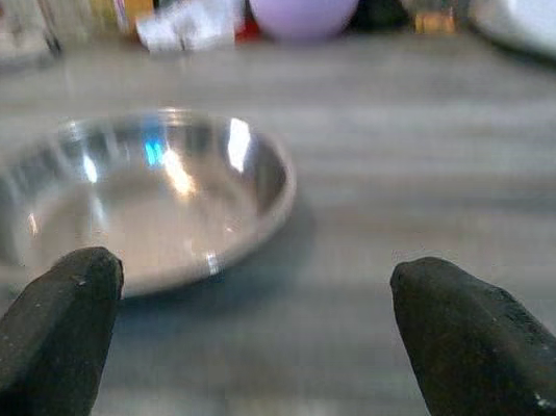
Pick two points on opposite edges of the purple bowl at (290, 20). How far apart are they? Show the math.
True span ≈ 11.0 cm
Edges: (257, 20), (348, 20)
Span in pixels = 348 - 257 = 91 px
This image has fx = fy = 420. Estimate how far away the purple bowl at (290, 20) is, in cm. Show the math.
Distance from the camera = focal length * true span / span in pixels = 420 * 11.0 / 91 = 50.8 cm
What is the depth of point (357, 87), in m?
0.368
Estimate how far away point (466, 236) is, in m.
0.194
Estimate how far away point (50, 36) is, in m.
0.537
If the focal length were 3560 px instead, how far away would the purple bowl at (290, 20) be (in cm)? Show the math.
Distance from the camera = focal length * true span / span in pixels = 3560 * 11.0 / 91 = 430.3 cm
